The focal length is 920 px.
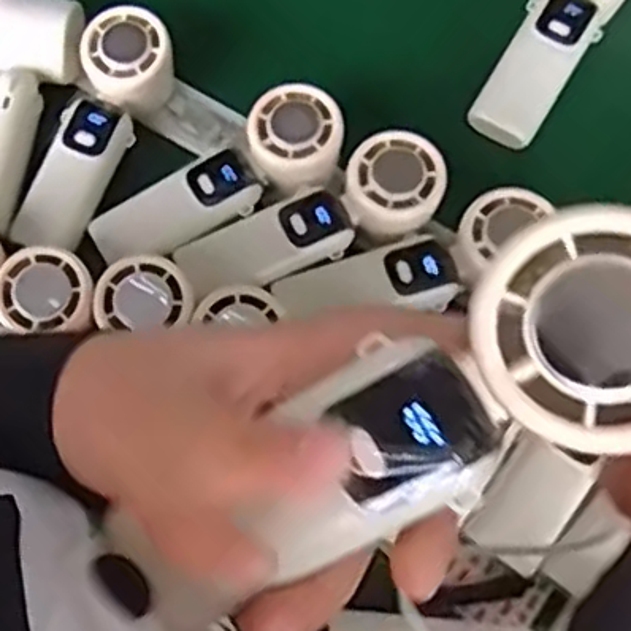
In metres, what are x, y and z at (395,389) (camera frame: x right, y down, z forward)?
(0.019, 0.018, 0.243)

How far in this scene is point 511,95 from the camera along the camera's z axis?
62.7cm

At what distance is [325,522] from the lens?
0.814 feet

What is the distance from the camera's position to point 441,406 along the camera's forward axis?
24.3 cm

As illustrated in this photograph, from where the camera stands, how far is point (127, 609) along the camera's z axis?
240mm

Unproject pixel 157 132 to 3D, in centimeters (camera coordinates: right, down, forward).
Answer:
(-10.6, -12.2, 59.8)

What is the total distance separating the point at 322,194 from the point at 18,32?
0.722ft

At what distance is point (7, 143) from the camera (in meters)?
0.54

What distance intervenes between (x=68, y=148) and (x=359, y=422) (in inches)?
14.70

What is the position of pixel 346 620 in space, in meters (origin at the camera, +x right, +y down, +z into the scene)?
(0.013, 0.157, 0.495)

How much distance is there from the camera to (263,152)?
0.55m

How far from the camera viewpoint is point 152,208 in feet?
1.81

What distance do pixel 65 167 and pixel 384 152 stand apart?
0.19m

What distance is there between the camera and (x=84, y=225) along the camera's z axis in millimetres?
553

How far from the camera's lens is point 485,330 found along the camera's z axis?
225 mm
